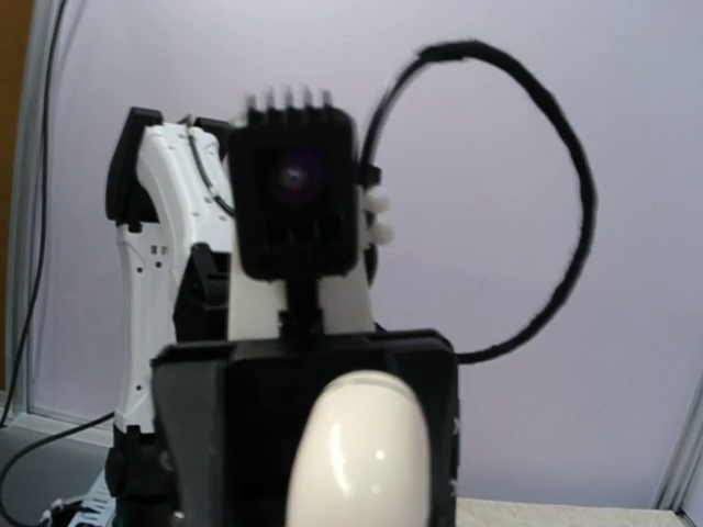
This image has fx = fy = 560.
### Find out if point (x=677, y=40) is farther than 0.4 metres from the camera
yes

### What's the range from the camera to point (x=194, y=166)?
about 0.415 metres

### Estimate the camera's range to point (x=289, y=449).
about 0.165 metres

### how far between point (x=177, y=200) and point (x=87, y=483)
about 0.442 metres

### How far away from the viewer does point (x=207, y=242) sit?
about 0.347 metres

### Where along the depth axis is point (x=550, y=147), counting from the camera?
about 0.708 metres

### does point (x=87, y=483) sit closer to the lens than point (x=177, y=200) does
no

